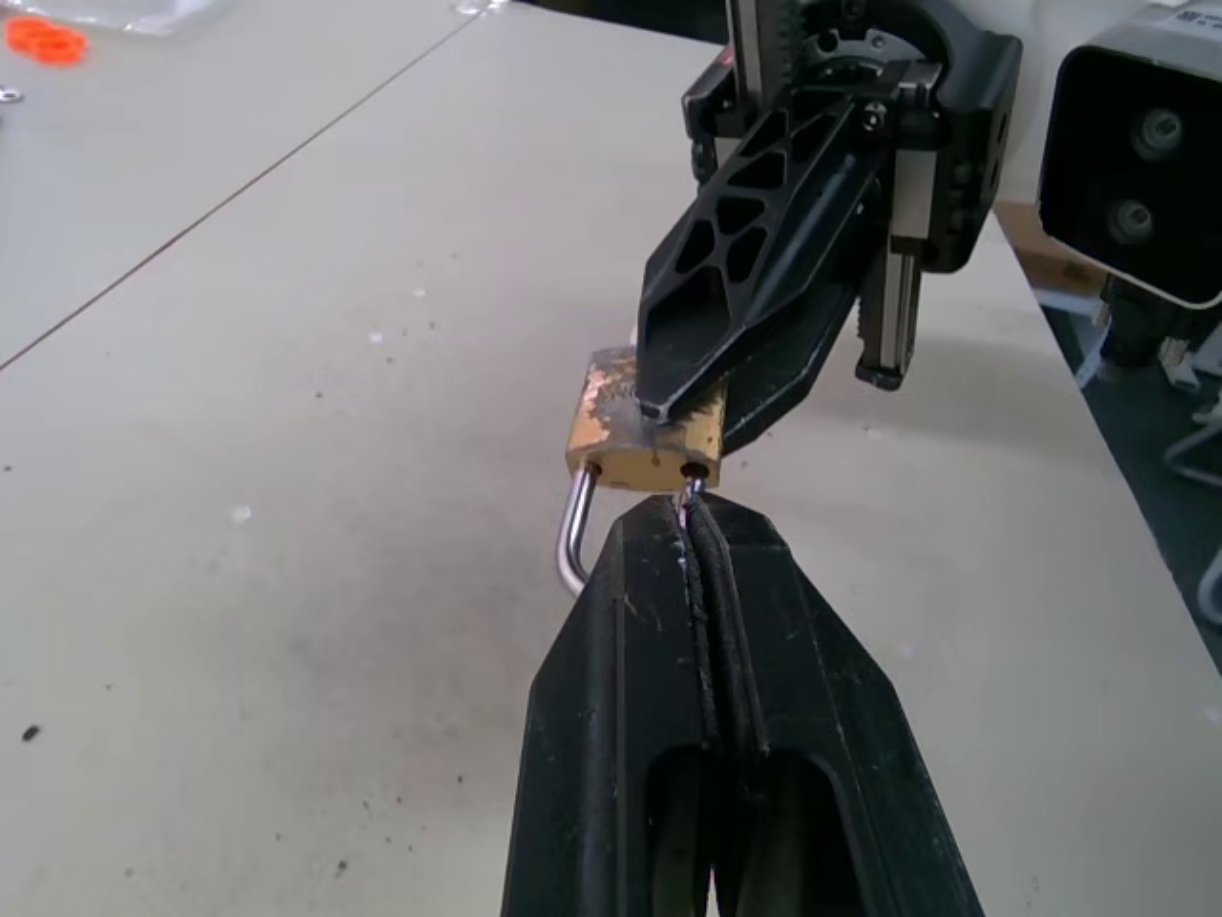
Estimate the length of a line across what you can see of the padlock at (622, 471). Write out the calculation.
Real size ≈ 2.3 cm
Edges: (570, 467), (718, 481)
Size in pixels = √((718 − 570)² + (481 − 467)²) = 149 px
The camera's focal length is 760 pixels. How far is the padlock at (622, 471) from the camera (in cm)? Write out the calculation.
Depth = focal length × real size ÷ size in pixels = 760 × 2.3 ÷ 149 = 11.7 cm
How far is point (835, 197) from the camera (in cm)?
12.9
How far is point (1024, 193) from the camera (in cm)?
15.0
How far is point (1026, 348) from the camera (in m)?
0.338
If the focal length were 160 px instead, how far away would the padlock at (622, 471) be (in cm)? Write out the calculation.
Depth = focal length × real size ÷ size in pixels = 160 × 2.3 ÷ 149 = 2.5 cm
